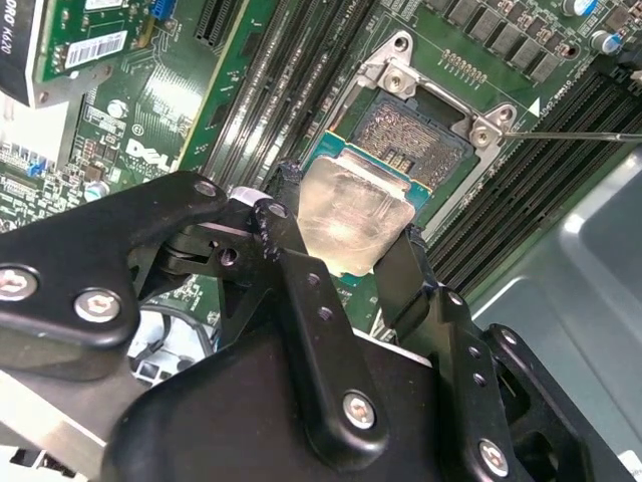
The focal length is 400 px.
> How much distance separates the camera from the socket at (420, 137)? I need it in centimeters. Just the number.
17.6
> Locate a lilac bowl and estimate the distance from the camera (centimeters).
not found
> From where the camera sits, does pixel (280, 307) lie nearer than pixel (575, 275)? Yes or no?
yes
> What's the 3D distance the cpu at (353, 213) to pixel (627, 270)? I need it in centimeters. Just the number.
12.1
